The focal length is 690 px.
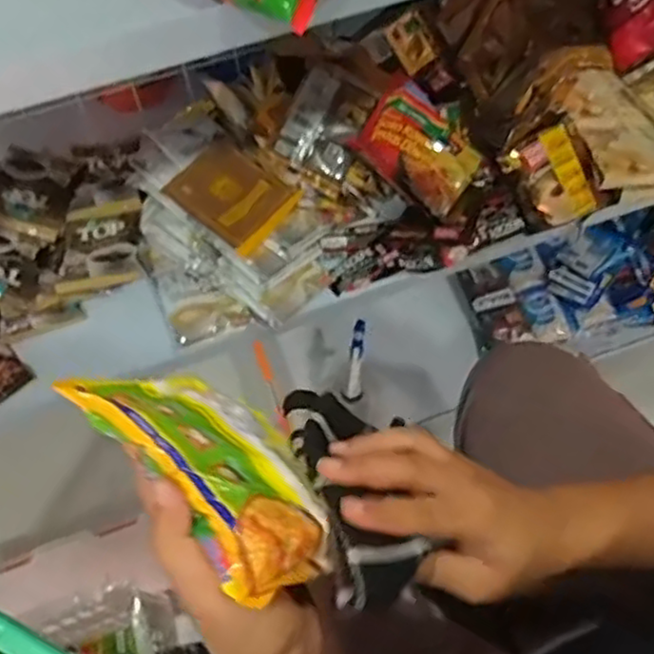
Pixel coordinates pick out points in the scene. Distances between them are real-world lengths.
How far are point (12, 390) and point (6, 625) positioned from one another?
11.50 inches

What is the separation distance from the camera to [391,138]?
708 mm

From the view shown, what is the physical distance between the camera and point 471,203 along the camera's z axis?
76.1cm

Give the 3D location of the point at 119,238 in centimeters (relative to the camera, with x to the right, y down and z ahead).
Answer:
(-22.6, -9.7, 75.6)

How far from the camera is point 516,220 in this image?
77.8 cm

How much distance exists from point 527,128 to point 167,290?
426 millimetres

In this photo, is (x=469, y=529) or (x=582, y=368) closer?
(x=469, y=529)

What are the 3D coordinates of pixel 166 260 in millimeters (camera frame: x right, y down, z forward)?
(-178, -73, 771)

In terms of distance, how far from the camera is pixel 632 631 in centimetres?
45.7

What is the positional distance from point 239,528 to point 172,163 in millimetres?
539

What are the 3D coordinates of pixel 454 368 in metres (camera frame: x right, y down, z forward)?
(0.206, 0.067, 1.118)

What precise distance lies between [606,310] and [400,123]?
60.9 centimetres

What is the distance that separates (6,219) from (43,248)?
51mm

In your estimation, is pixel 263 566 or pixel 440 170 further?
pixel 440 170

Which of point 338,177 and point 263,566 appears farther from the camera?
point 338,177

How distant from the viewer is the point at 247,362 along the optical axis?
1.085 m

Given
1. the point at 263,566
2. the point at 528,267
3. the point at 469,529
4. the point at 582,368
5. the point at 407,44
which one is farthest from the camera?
the point at 528,267

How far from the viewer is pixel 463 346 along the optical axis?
1.125 metres

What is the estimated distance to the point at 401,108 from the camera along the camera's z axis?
0.725 m

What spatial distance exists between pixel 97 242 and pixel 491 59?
0.485 m

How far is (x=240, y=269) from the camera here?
728 millimetres

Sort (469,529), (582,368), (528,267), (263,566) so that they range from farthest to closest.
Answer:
(528,267) → (582,368) → (469,529) → (263,566)

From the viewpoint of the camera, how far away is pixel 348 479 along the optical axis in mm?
354
